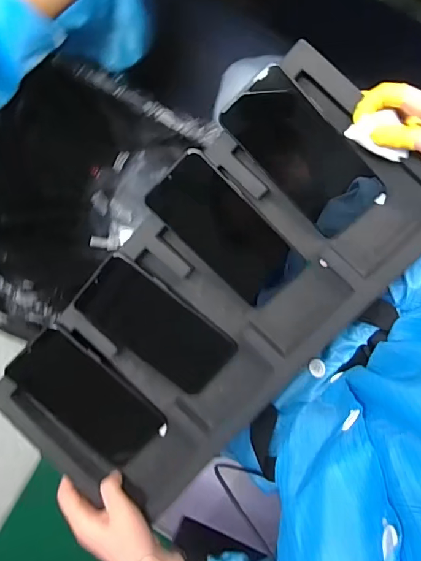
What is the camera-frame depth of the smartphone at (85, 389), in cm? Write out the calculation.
Edge pixels: (25, 349), (145, 446)
Actual span across the view ≈ 16.6 cm
Apparent span = √((145 − 25)² + (446 − 349)²) = 154 px
Focal length ≈ 440 px
Distance = focal length × actual span / apparent span = 440 × 16.6 / 154 = 47.4 cm
